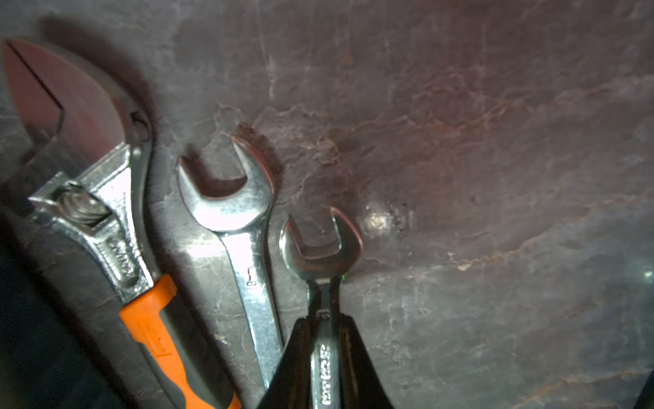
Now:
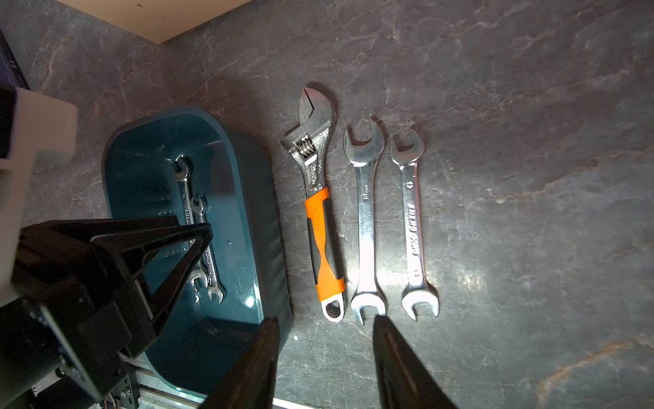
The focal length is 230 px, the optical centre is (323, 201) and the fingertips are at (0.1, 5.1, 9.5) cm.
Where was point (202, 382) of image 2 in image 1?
out of view
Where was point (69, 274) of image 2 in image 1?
out of view
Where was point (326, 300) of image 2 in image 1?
out of view
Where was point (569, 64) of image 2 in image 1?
[600, 47]
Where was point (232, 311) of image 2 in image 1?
out of view
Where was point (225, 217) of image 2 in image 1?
out of view
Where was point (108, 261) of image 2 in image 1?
out of view
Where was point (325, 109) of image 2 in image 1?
[101, 115]
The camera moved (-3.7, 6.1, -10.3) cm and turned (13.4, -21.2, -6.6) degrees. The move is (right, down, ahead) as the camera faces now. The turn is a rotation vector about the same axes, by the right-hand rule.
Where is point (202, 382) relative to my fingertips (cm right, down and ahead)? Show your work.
Same point in image 1: out of view, so can't triangulate
Depth by eye ≈ 23.3 cm
Right of the camera ≈ -12.3 cm
Down from the camera ≈ 17.2 cm
From the fingertips = (right, down, depth) − fingertips = (-12.3, 17.2, 23.3) − (0.1, 5.1, 9.5) = (-12.4, 12.1, 13.8) cm
If I closed now, would that point be between the fingertips? no
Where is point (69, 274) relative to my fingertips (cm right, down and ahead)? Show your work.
Same point in image 1: out of view, so can't triangulate
Depth by eye ≈ 11.2 cm
Right of the camera ≈ -12.4 cm
Down from the camera ≈ 3.3 cm
From the fingertips = (right, down, depth) − fingertips = (-12.4, 3.3, 11.2) − (0.1, 5.1, 9.5) = (-12.5, -1.8, 1.7) cm
If I closed now, would that point be between the fingertips? no
